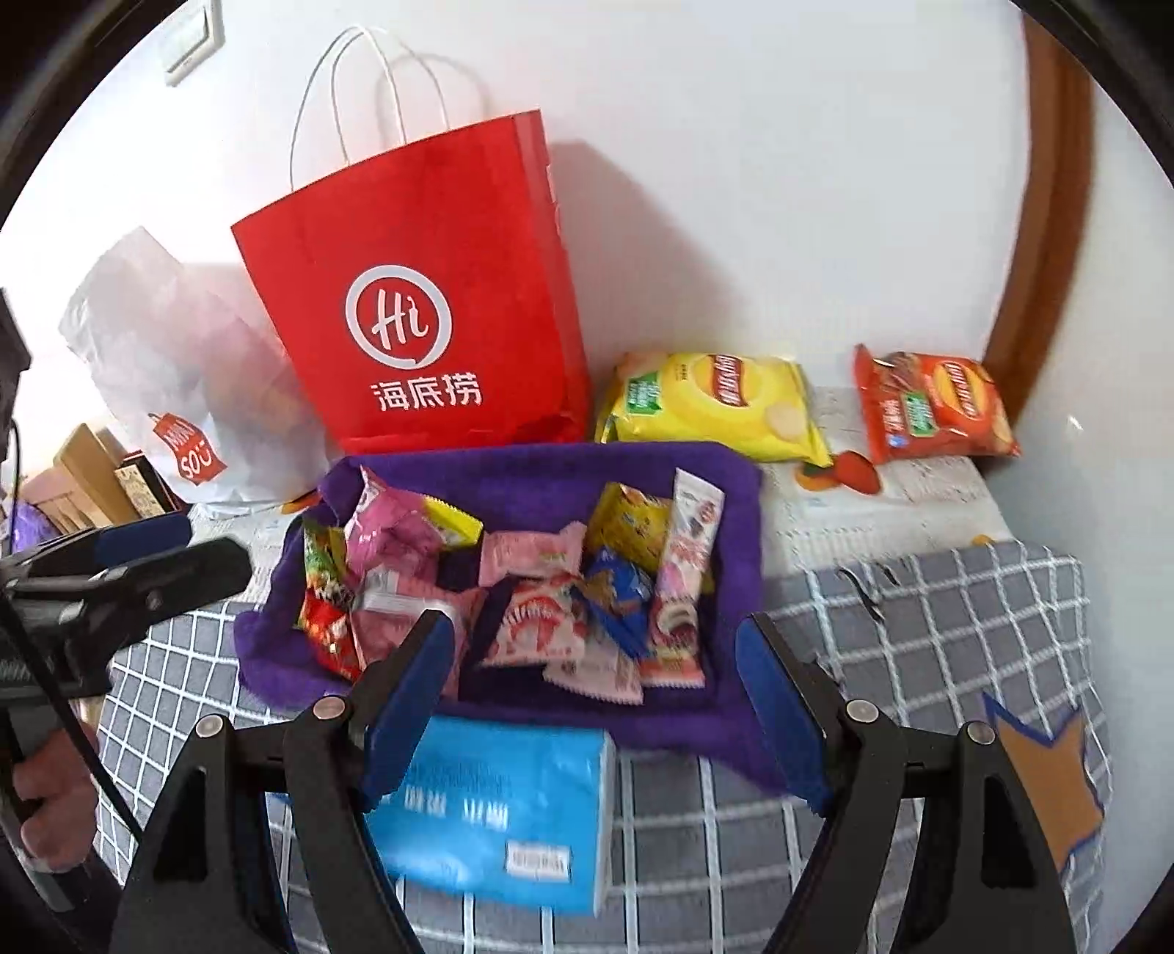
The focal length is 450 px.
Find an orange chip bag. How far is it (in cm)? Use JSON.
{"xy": [927, 405], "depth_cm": 32.7}
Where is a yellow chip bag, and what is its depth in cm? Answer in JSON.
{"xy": [748, 405], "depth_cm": 34.7}
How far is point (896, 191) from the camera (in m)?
0.259
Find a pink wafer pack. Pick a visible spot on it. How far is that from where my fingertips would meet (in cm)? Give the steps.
Where the fingertips would meet: at (599, 624), depth ≈ 12.9 cm
Pink wafer pack: at (532, 555), depth ≈ 28.1 cm
Ahead = object depth - fingertip depth = 28.1 - 12.9 = 15.2 cm
Right of the fingertips ≈ -4.1 cm
Down from the fingertips ≈ -0.2 cm
Distance = sqrt(ahead^2 + right^2 + down^2) = sqrt(15.2^2 + (-4.1)^2 + (-0.2)^2) = 15.7 cm
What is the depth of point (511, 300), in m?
0.259
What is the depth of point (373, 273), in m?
0.245
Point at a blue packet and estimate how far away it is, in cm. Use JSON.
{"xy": [617, 591], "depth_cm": 25.2}
